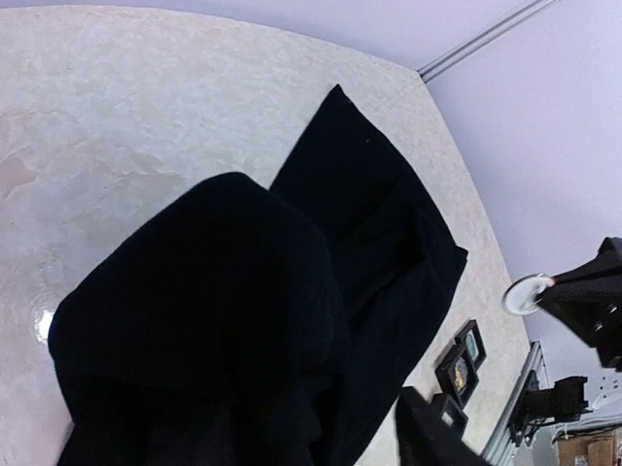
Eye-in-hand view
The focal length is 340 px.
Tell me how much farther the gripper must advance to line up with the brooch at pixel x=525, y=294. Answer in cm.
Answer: 11.1 cm
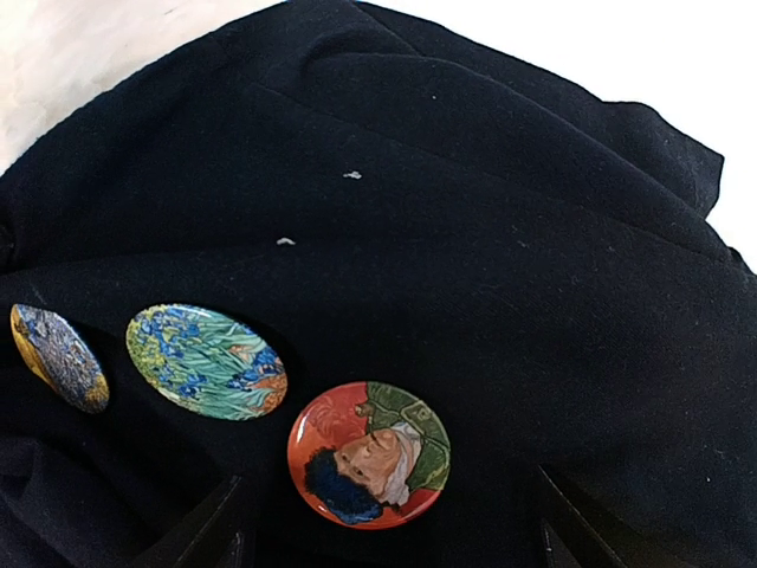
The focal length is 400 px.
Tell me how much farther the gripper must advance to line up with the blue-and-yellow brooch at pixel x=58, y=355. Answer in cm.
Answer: 1.7 cm
